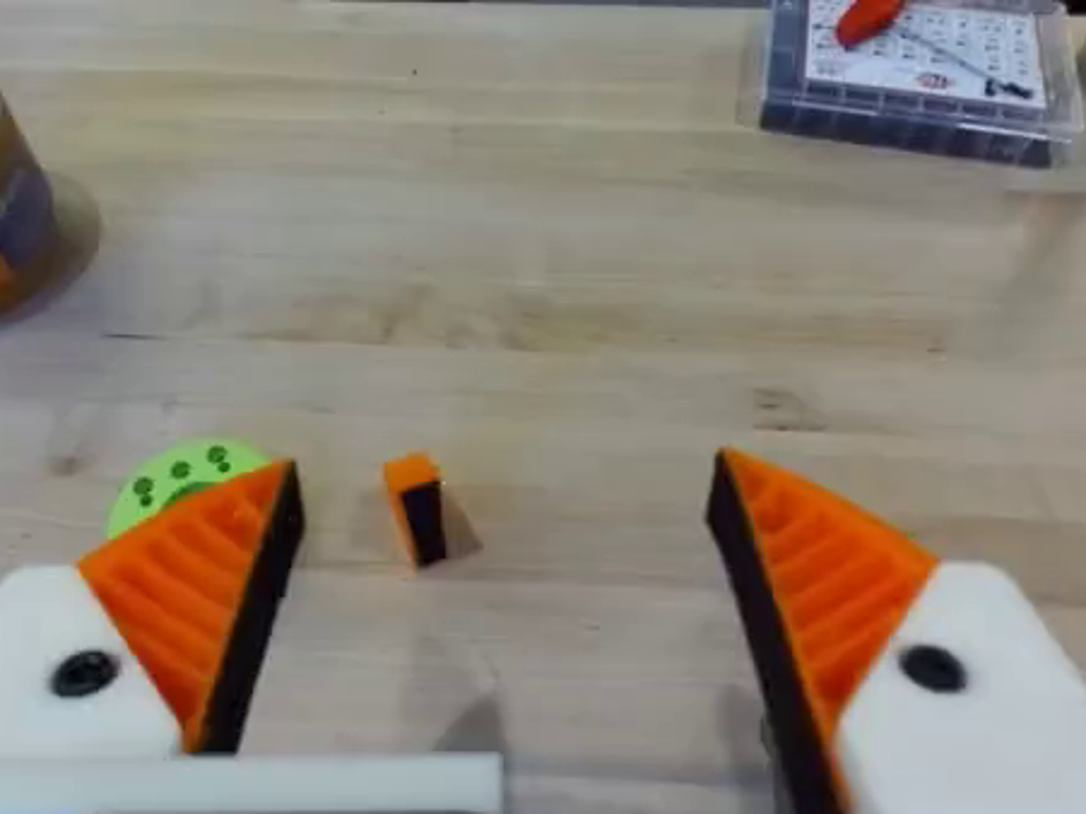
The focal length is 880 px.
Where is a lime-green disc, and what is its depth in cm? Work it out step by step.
Position in the image: (203, 461)
Endpoints: (112, 507), (246, 443)
Apparent span = √((246 − 112)² + (507 − 443)²) = 148 px
True span ≈ 7.2 cm
Distance from the camera = focal length × true span ÷ apparent span = 880 × 7.2 ÷ 148 = 42.8 cm
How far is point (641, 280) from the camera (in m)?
0.53
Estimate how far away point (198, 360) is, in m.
0.50
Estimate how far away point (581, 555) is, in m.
0.44
